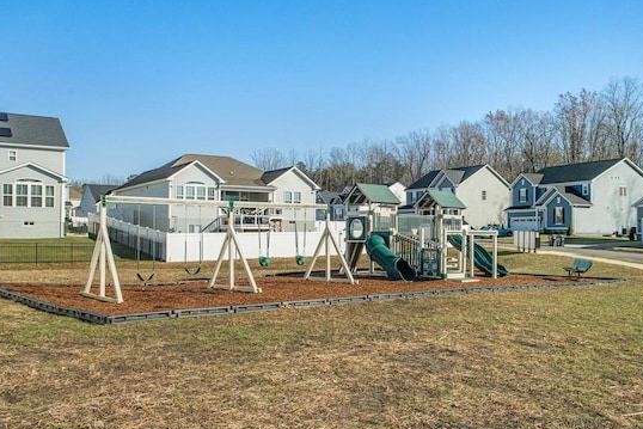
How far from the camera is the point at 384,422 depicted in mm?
5539

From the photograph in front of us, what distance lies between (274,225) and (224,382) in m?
32.9

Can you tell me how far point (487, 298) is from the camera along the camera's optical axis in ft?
50.6

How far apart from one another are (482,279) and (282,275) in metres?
7.39

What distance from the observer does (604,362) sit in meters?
7.98

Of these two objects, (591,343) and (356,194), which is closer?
(591,343)

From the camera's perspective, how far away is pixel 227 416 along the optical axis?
5663mm

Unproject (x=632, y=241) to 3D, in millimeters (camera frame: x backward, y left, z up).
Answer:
(-46791, -25272, -2235)

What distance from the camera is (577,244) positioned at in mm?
45098

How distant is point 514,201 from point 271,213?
33246 mm

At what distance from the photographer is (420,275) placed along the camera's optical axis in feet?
66.2

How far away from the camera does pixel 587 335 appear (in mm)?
10039

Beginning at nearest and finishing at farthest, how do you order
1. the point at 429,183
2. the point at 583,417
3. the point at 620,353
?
the point at 583,417, the point at 620,353, the point at 429,183

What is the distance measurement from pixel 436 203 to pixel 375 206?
8.07 ft

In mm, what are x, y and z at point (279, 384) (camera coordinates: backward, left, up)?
(-6814, 493, -1977)

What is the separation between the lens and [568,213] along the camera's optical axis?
186ft

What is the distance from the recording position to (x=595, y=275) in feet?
76.5

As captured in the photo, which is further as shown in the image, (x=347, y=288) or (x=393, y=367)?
(x=347, y=288)

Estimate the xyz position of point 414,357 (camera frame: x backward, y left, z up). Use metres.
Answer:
(-8.28, -1.32, -2.04)

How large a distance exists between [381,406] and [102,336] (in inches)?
221

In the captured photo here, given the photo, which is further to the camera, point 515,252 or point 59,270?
point 515,252

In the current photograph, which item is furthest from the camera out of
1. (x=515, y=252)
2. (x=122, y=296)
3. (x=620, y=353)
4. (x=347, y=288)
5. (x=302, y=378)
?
(x=515, y=252)

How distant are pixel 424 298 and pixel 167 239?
17.2 metres
